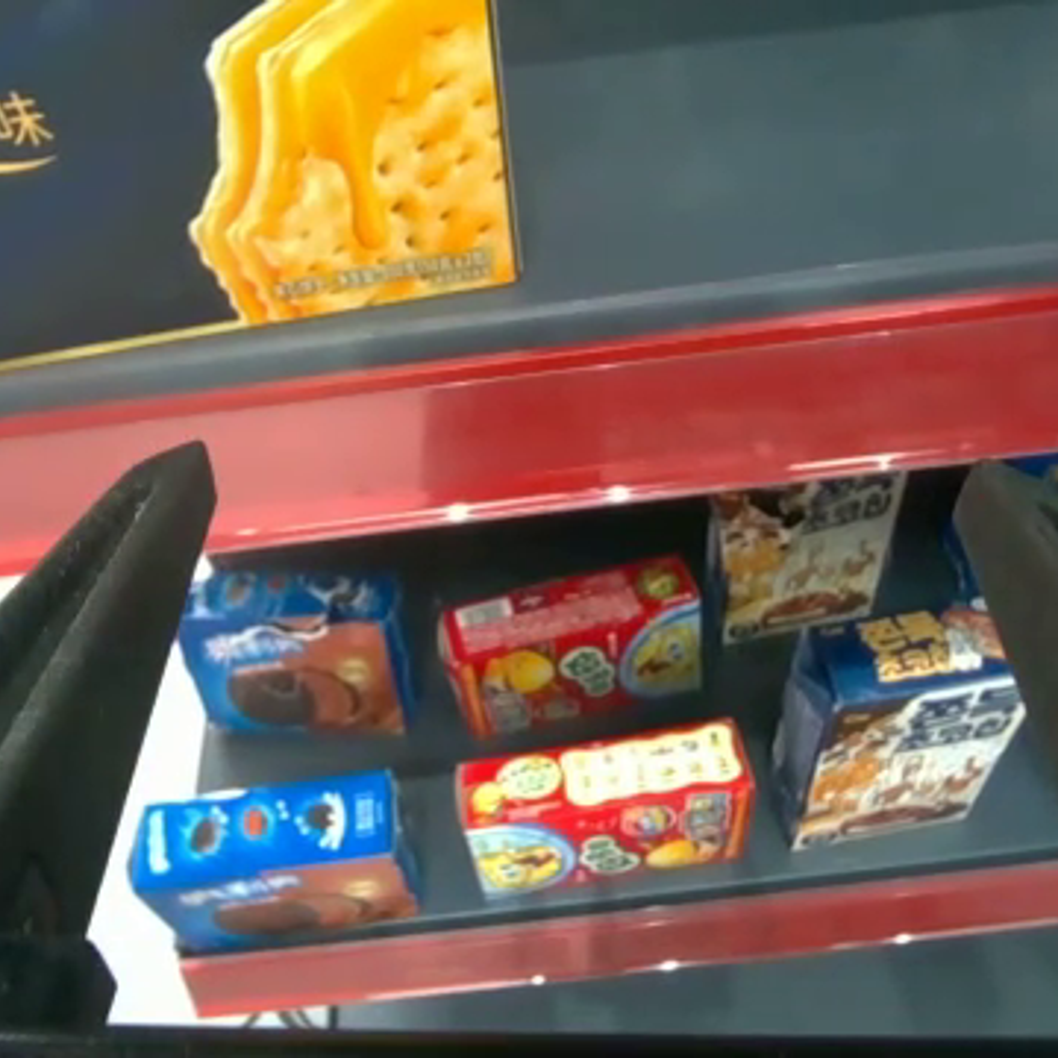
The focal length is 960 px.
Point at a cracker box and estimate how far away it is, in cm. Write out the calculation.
Pixel: (583, 812)
Opposite edges: (466, 833), (750, 786)
Size in pixels = √((750 - 466)² + (833 - 786)²) = 288 px
Actual size ≈ 14.0 cm
Depth = focal length · actual size / size in pixels = 960 · 14.0 / 288 = 46.7 cm
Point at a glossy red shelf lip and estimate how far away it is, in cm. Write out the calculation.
Pixel: (941, 380)
Opposite edges: (504, 352), (523, 513)
Size in pixels = √((523 - 504)² + (513 - 352)²) = 162 px
Actual size ≈ 4.0 cm
Depth = focal length · actual size / size in pixels = 960 · 4.0 / 162 = 23.7 cm
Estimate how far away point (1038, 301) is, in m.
0.223
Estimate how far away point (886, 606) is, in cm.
59.2
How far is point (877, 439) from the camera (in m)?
0.235
